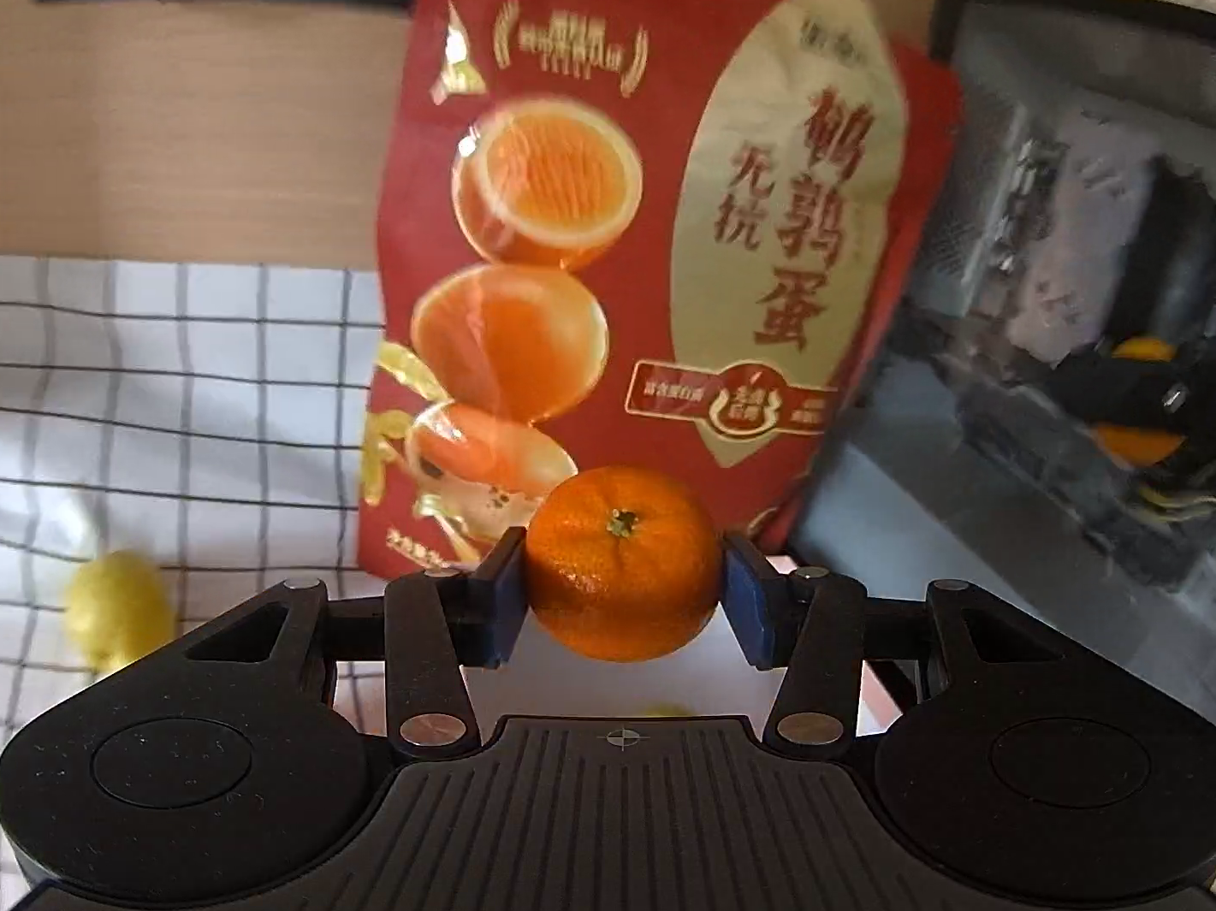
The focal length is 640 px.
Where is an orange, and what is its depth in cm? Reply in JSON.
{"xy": [620, 548], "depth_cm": 12.5}
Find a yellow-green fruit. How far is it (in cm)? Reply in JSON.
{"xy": [121, 618], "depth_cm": 20.5}
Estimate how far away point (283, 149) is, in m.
0.278
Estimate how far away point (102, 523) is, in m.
0.242
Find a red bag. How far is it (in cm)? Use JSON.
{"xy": [663, 178], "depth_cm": 25.5}
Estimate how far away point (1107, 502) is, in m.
0.257
